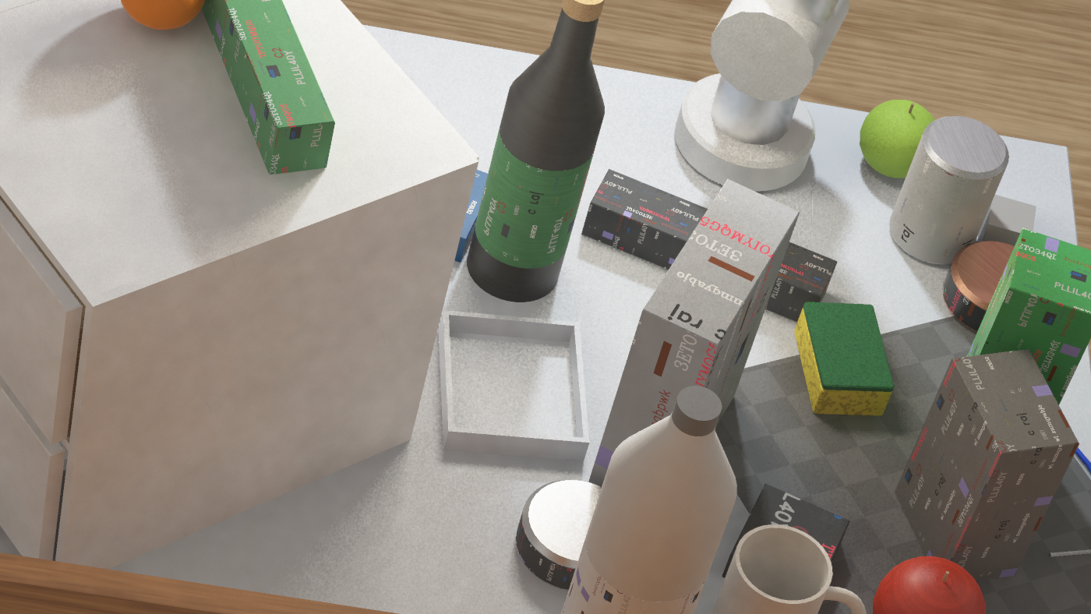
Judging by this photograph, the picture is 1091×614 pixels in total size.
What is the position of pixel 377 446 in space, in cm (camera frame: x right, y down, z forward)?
(-12.7, 10.6, 231.2)

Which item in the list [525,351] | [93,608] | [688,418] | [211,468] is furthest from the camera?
[525,351]

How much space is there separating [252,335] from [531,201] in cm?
34.8

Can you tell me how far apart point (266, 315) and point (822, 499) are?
515mm

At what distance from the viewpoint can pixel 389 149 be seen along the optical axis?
2.112m

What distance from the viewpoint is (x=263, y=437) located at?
7.223 ft

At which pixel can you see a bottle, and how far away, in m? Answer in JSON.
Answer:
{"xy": [658, 516], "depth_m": 2.015}

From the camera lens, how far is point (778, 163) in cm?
257.6

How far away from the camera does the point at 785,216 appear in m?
2.271

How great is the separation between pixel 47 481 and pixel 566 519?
39.8 centimetres

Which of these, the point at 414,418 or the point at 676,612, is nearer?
the point at 676,612

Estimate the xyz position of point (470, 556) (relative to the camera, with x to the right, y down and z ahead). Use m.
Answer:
(-0.056, 0.185, 2.269)

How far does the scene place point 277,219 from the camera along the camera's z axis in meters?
2.046

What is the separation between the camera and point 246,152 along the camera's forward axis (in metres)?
2.084

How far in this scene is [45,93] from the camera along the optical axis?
2.085m

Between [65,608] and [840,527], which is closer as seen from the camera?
[65,608]

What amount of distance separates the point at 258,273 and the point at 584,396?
400 millimetres

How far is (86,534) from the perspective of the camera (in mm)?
2148
